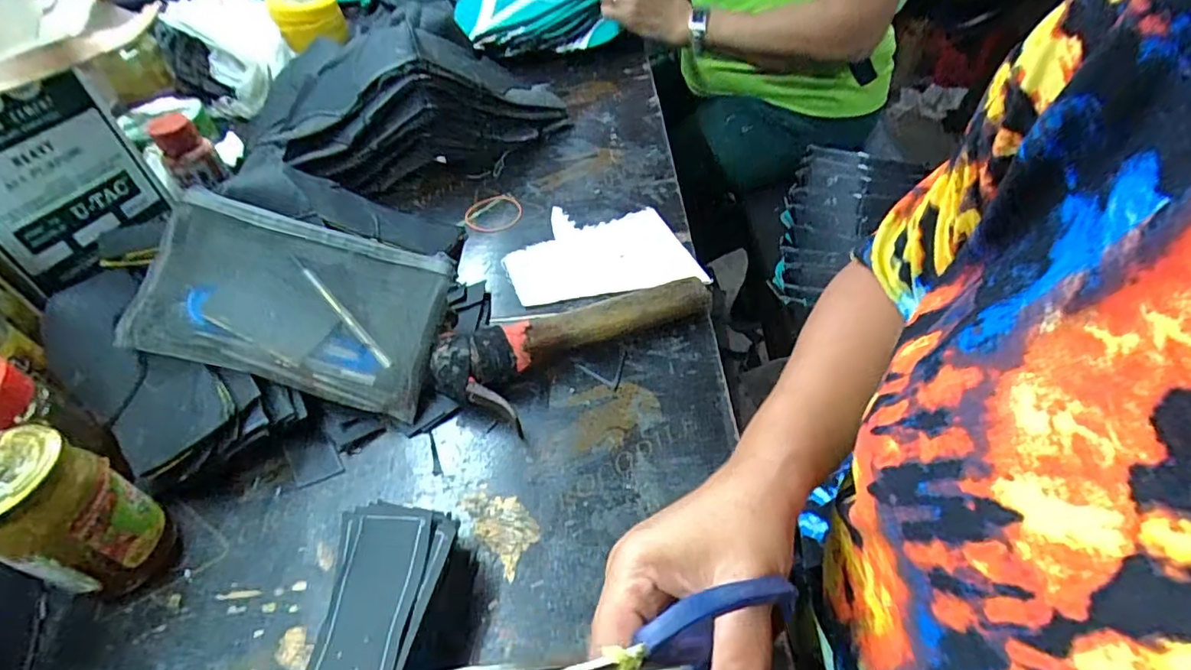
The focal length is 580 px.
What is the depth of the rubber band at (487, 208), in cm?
60.5
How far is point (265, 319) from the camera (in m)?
0.42
